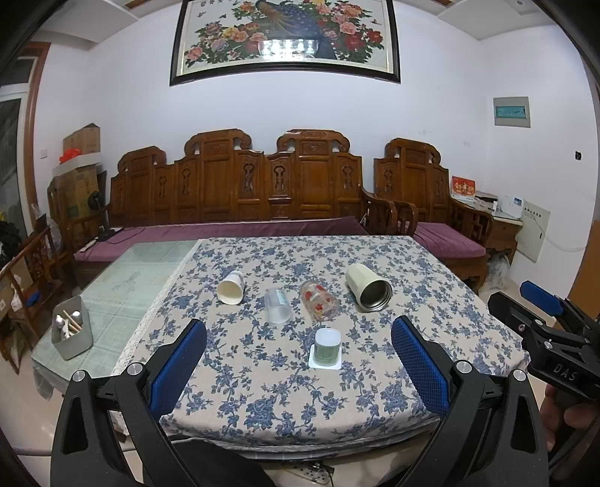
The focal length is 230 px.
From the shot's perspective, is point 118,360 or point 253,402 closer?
point 253,402

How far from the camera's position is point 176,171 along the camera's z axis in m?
1.499

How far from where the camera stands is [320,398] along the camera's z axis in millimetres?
336

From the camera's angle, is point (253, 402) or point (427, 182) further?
point (427, 182)

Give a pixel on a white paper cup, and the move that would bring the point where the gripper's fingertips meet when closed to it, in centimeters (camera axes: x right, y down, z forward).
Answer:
[231, 287], offset (-17.2, 4.9, 42.8)

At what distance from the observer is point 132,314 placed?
0.496 meters

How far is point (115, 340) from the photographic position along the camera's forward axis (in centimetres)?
40.2

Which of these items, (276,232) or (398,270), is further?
(276,232)

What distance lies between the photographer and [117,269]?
712mm

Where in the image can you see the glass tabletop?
[124,277]

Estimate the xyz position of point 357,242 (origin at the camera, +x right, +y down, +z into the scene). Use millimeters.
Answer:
(243, -49, 950)

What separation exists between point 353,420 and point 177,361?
33.6cm

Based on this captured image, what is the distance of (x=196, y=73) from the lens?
1.228m

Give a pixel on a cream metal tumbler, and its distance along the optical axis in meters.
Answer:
[368,287], 0.566 meters

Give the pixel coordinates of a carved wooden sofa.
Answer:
[240,195]

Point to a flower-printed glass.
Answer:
[318,301]

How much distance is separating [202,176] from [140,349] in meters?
1.426

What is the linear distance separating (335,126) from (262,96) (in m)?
0.584

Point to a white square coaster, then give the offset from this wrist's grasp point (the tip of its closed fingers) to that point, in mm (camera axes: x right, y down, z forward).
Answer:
(325, 364), offset (49, 174, 270)

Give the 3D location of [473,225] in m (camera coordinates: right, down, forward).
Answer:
(1.252, -0.212, 1.313)

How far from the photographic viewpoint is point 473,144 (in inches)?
58.60

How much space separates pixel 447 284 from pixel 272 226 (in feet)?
3.628

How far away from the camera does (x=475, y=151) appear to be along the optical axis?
4.957 feet
